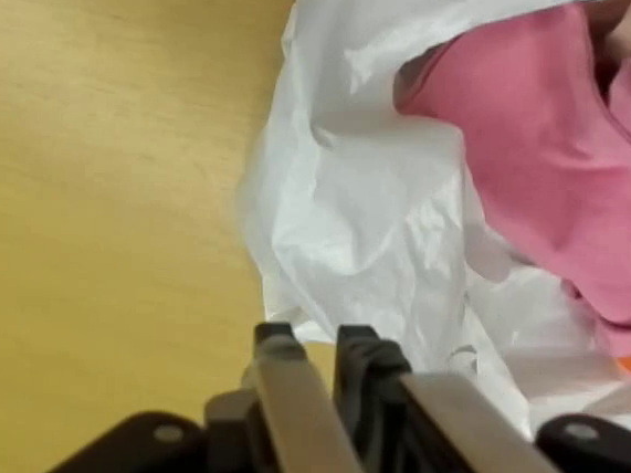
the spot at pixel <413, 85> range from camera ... 313 millimetres
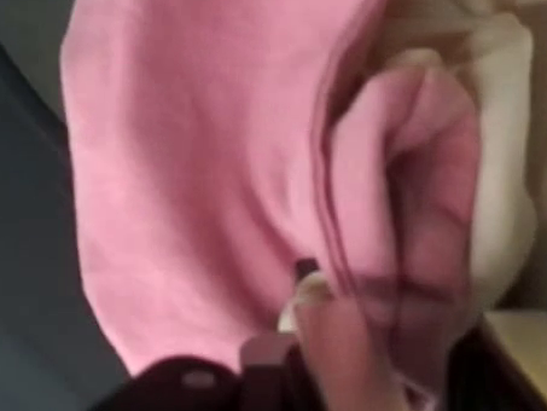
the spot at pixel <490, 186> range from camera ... 143 millimetres
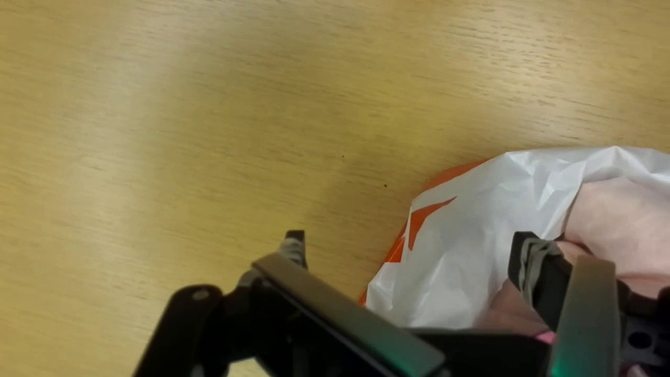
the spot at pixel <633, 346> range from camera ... 80 millimetres
